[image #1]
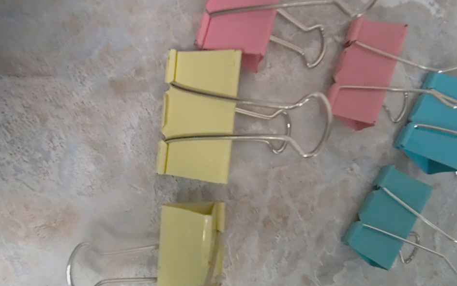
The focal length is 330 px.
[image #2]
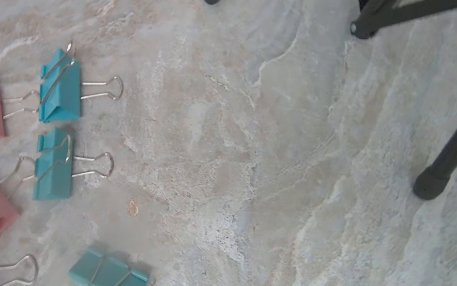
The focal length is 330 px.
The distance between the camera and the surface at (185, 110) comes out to 28.3 centimetres.
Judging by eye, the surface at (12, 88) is 27.2 centimetres from the camera.
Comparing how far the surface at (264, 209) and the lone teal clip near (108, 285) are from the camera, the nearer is the lone teal clip near (108, 285).
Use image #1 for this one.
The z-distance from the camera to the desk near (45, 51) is 12.3 centimetres.
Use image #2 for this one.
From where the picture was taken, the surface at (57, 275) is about 22.8 centimetres away.
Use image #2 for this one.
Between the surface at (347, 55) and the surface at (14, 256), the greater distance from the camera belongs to the surface at (347, 55).
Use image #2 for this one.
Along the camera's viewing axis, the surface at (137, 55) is 29.5 centimetres out.
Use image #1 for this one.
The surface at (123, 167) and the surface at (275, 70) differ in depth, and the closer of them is the surface at (123, 167).
